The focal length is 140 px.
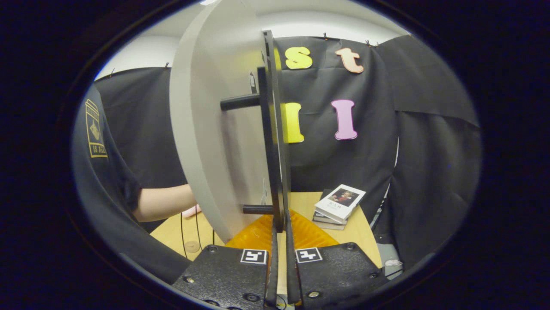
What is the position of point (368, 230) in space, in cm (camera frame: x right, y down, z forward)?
(43.2, 38.0, 45.4)

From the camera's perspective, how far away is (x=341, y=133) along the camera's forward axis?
2.770 feet

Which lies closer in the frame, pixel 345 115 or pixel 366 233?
pixel 366 233

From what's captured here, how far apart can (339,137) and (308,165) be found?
313 millimetres

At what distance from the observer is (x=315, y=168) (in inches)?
37.15

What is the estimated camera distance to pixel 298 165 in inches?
37.92

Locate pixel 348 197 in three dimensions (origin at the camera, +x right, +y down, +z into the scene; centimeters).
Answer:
(35.2, 21.6, 58.3)

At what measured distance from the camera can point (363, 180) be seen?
0.887 meters

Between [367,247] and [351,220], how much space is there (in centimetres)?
20.3

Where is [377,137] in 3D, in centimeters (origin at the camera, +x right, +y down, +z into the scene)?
(72.9, -17.3, 78.6)

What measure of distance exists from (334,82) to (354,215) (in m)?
0.945

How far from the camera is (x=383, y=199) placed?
34.95 inches

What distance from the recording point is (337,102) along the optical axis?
2.587ft

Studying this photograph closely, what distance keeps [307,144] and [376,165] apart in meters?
0.571

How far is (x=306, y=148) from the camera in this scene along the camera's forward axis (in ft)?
3.031

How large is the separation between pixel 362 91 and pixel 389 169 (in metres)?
0.704

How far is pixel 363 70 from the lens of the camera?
2.122 feet

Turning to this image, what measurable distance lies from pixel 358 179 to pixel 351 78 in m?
0.843

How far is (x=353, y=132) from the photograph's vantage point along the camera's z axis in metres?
0.820

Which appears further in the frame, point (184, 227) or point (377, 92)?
point (377, 92)

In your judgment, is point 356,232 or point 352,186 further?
point 352,186
